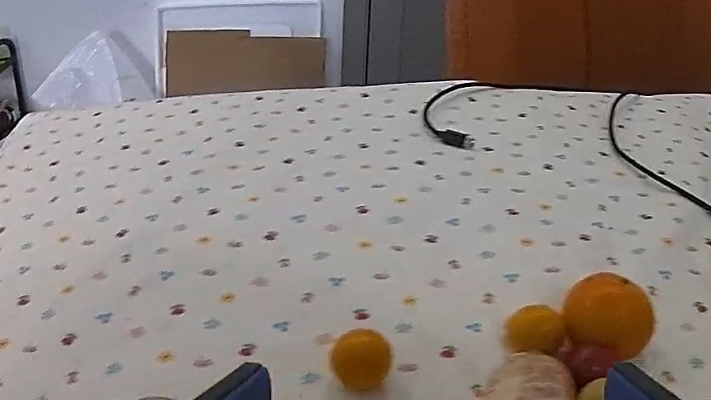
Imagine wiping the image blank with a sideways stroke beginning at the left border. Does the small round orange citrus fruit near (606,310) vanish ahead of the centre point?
no

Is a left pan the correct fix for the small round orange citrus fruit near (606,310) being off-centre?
no

